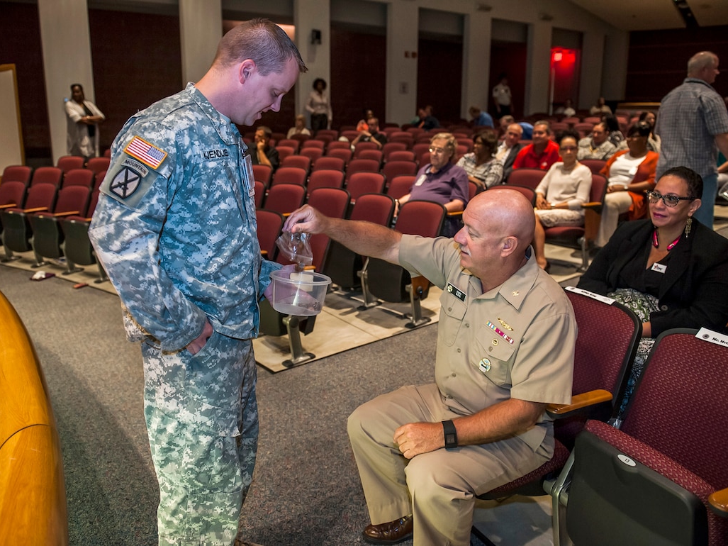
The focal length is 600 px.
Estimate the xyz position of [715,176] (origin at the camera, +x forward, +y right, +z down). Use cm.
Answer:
(373, 222, -61)

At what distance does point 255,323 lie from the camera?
155cm

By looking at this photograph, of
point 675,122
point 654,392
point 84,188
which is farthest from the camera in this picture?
point 84,188

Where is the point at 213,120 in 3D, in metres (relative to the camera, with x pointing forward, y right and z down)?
(1.38, -0.35, -0.35)

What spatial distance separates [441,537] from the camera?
5.10ft

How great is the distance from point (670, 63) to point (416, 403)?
1989 centimetres

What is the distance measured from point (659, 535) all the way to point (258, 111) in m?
1.32

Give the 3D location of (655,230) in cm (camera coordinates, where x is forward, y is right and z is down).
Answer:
(243, 120, -18)

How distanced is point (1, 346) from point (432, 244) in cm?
123

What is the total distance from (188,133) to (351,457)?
5.03ft

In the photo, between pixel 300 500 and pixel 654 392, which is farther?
pixel 300 500

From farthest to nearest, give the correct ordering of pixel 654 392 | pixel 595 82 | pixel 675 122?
pixel 595 82 > pixel 675 122 > pixel 654 392

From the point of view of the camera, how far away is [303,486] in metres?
2.20

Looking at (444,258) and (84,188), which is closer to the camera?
(444,258)

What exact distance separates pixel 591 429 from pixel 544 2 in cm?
1744

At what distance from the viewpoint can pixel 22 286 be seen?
15.9 ft

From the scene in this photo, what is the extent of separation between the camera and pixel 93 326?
3.91m

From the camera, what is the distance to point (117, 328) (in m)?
3.85

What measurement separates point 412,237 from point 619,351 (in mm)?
733

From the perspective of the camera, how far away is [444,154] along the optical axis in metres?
4.50

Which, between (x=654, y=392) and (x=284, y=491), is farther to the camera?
(x=284, y=491)

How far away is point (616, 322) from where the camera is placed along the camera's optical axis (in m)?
1.82

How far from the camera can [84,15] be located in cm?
1004
